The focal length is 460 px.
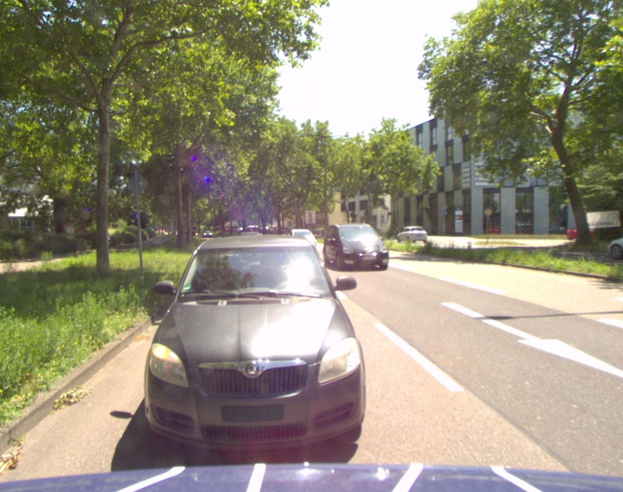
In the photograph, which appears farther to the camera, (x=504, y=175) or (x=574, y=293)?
(x=504, y=175)

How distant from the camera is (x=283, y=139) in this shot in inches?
1996

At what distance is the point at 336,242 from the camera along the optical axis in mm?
18099

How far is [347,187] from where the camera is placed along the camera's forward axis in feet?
222

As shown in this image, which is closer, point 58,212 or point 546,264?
point 546,264

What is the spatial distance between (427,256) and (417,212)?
181 ft

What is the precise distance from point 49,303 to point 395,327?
6.92 metres

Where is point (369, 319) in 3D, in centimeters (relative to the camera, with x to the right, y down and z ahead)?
(98, 133, 860)

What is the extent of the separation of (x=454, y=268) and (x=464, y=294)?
6829 millimetres

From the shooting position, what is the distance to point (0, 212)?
35.0 meters

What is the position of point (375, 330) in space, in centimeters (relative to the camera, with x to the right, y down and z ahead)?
(96, 135, 760)

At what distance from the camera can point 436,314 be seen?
902 cm

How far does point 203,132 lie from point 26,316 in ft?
87.9

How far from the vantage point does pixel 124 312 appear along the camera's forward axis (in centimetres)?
742

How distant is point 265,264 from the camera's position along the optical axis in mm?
4308

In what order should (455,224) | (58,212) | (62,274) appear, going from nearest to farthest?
(62,274) → (58,212) → (455,224)

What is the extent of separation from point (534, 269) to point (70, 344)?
1496cm

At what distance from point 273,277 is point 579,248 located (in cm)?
2699

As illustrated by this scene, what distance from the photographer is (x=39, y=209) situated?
1388 inches

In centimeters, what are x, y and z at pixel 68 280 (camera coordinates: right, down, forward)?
(-677, 95, 1216)

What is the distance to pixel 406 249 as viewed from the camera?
28.6 m

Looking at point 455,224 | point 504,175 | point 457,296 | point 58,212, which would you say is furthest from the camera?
point 455,224

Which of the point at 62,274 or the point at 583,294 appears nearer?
the point at 583,294
